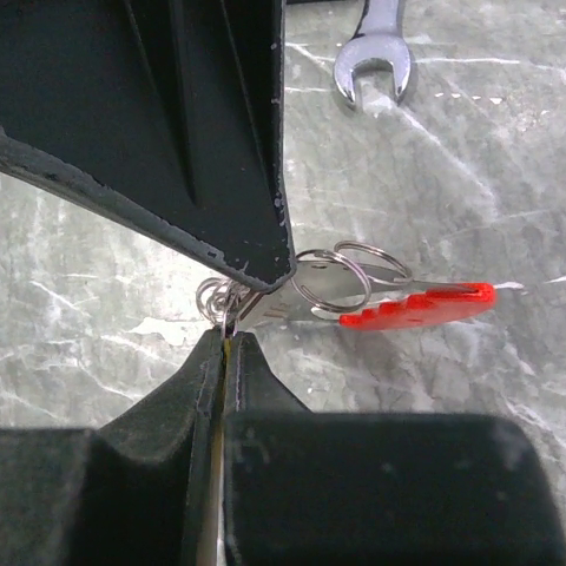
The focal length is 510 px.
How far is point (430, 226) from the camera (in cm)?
27.2
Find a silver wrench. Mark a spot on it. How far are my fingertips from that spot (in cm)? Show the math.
Where the fingertips would meet: at (232, 345), depth ~ 14.9 cm
Silver wrench: at (375, 57), depth ~ 28.8 cm
Forward = object depth - fingertip depth = 28.8 - 14.9 = 13.9 cm
Right of the fingertips ~ 7.6 cm
Down from the fingertips ~ -14.5 cm
Total distance = sqrt(forward**2 + right**2 + down**2) = sqrt(13.9**2 + 7.6**2 + (-14.5)**2) = 21.5 cm
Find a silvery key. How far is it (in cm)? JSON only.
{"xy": [307, 294], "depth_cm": 14.5}
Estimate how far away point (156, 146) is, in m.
0.101
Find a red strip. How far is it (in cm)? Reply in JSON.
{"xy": [418, 304], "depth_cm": 15.4}
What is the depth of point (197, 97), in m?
0.104
